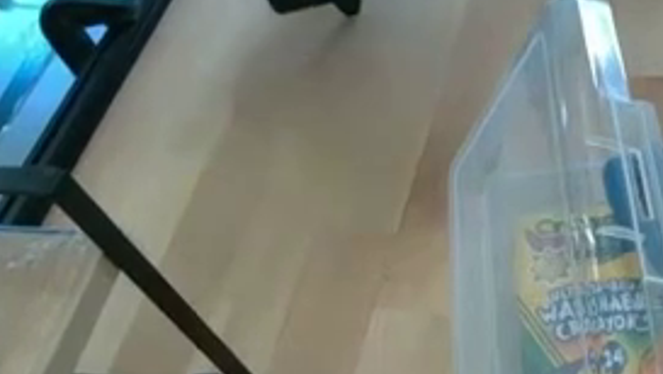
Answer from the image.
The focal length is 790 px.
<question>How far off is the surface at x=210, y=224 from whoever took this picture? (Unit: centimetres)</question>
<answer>Approx. 48.8 centimetres</answer>
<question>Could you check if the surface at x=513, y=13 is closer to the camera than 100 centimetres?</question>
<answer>Yes</answer>
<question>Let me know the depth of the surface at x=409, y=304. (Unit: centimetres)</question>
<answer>Approx. 40.6 centimetres</answer>
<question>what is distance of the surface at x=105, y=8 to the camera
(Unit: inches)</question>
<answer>Approx. 24.5 inches</answer>
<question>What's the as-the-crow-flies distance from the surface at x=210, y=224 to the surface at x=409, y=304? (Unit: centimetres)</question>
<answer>Approx. 14.4 centimetres</answer>
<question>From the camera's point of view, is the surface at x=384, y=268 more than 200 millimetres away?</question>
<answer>Yes</answer>
